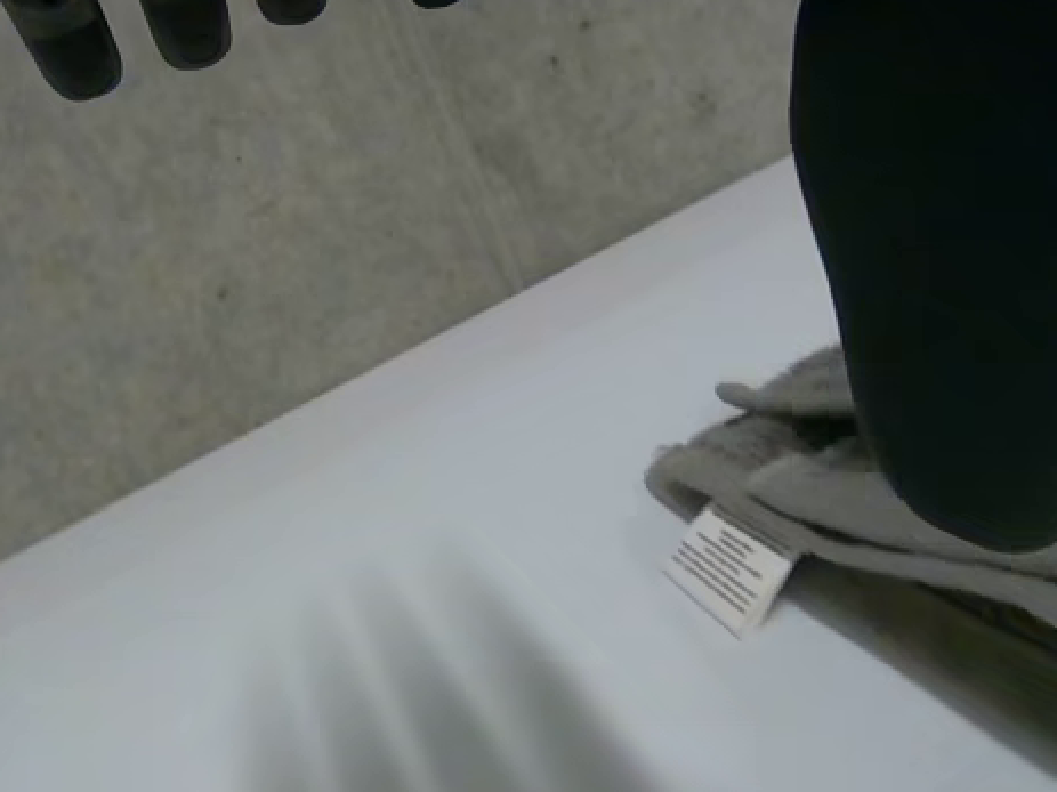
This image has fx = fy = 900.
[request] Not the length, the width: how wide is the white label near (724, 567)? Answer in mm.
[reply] 24 millimetres.
